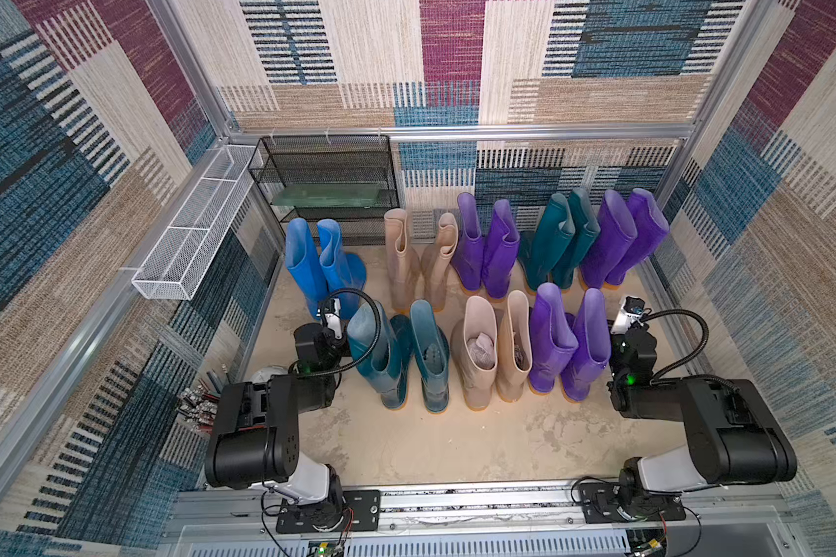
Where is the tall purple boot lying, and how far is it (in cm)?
(651, 225), 89.9 cm
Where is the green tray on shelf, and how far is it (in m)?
(295, 195), 0.997 m
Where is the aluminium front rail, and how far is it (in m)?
(527, 520), 0.739 m
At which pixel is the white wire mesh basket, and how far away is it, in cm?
(184, 251), 74.2 cm
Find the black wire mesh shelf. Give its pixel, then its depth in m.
(351, 181), 1.096 m
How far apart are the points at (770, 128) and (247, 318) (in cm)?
132.7
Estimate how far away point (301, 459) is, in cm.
56.9
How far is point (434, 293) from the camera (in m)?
0.974
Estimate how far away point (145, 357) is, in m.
0.700
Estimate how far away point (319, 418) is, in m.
0.868
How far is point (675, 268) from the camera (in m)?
1.095
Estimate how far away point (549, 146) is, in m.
1.023
